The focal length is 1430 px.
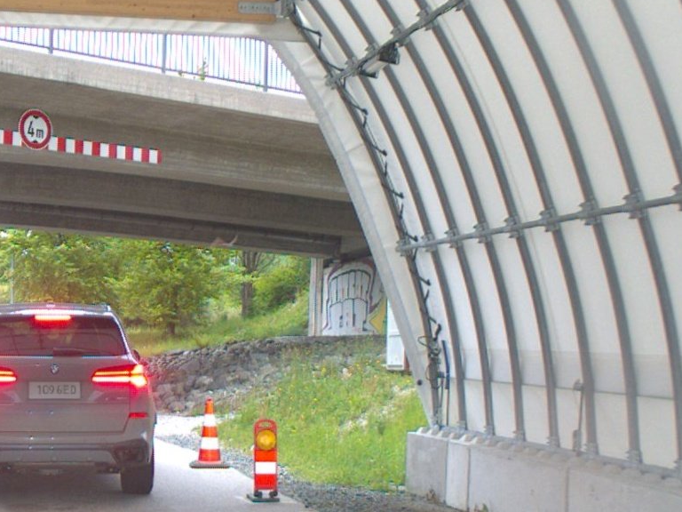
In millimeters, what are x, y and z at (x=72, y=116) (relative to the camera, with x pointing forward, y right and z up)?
(27866, -5248, 2621)

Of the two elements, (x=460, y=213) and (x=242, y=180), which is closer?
(x=460, y=213)

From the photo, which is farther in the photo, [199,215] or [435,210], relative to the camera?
[199,215]

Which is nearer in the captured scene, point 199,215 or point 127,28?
point 127,28

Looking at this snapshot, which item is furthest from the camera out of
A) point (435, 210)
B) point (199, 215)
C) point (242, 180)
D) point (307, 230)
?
point (307, 230)

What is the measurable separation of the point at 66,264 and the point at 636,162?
44.5m

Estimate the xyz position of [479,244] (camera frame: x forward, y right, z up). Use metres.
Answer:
(13.38, 1.25, 0.10)

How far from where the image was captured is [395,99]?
546 inches

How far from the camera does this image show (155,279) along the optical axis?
53.6 metres

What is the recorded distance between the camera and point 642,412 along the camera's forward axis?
1092 cm

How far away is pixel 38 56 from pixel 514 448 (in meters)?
15.0

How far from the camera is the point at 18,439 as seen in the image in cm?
1222

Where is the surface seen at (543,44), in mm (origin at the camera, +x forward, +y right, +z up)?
(10784, 1446, 1462)

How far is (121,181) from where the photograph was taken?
34.7 metres

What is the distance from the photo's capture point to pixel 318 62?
1489cm

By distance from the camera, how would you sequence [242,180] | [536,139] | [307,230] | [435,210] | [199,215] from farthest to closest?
1. [307,230]
2. [199,215]
3. [242,180]
4. [435,210]
5. [536,139]

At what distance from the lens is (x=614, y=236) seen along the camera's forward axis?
1080cm

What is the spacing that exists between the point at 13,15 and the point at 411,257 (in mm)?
4687

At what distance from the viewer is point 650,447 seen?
444 inches

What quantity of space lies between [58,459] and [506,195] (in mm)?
4411

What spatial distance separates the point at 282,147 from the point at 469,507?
743 inches

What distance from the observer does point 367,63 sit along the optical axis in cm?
1347

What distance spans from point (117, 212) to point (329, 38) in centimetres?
2672
